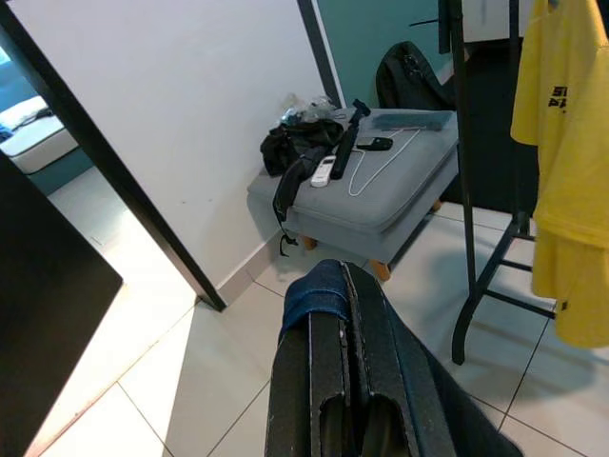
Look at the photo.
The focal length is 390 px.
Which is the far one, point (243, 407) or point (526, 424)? point (243, 407)
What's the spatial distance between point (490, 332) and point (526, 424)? 0.213 meters
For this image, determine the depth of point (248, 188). 1.246 meters
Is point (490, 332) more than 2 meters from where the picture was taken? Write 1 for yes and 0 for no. 0
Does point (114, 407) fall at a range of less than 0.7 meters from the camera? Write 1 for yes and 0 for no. 0
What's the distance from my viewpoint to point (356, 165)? 1.070 meters
